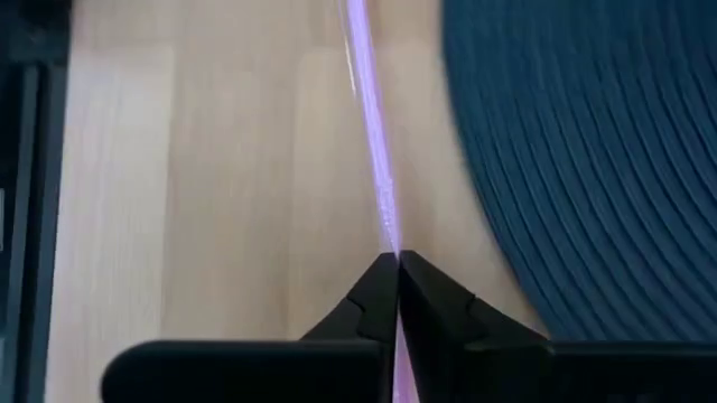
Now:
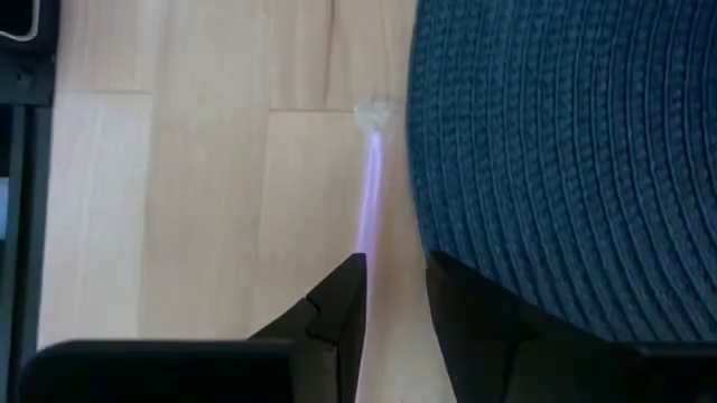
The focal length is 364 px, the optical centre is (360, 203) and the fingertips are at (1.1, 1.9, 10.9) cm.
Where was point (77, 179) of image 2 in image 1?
[94, 139]
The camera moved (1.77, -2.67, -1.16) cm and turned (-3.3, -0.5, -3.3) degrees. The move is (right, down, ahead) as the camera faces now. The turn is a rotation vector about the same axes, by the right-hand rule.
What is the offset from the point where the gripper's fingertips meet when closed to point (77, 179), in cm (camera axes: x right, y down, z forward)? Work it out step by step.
In image 1: (94, 139)
Lens distortion: small
Corrected for the turn = (94, 139) rotated by (3.3, 0.5, 3.3) degrees = (100, 102)
Shift in y = 102 - 179 = -77 px
Pixels from centre = 102 - 203 = -101 px
Depth = (focal length * move down - pixels from centre * move ahead) / shift = (364 * (-2.67) - (-101) * (-1.16)) / (-77) = (-971.88 - 117.16) / (-77) = -1089.04 / (-77) = 14.1 cm
Right of the camera: about -11.1 cm
Down from the camera: about -1.0 cm
Offset = (right, down, depth) - fingertips = (-11.1, -1.0, 14.1) - (1.1, 1.9, 10.9) = (-12.2, -2.9, 3.2) cm
Would the fingertips close on that exact spot? no
